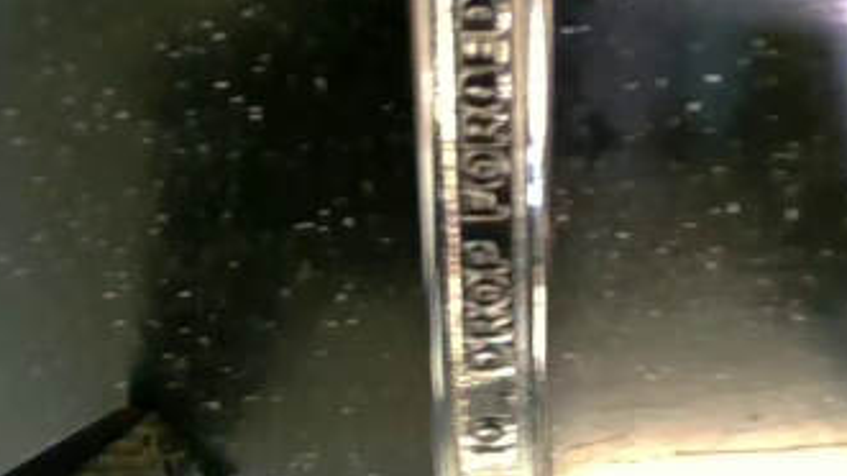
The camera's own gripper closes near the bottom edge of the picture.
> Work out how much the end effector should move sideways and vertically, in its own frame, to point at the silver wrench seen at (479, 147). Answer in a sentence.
Go 0.6 cm to the left and 3.7 cm up.
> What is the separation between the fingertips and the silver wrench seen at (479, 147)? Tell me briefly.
Around 3.8 cm, I'd say.
